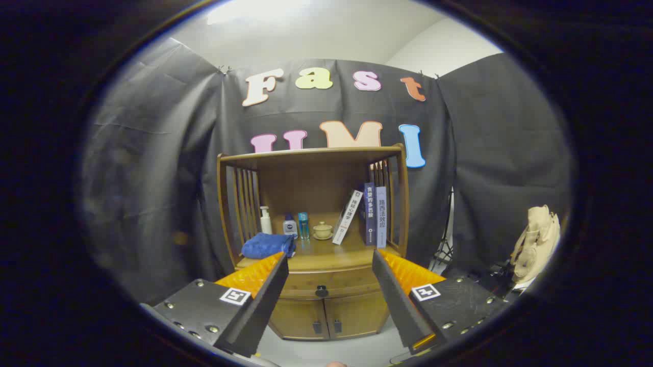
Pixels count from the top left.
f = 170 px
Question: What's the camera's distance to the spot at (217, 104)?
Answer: 73.2 centimetres.

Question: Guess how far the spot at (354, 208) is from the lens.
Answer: 62.0 centimetres.

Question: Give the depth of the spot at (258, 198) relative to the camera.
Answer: 71.9 centimetres.

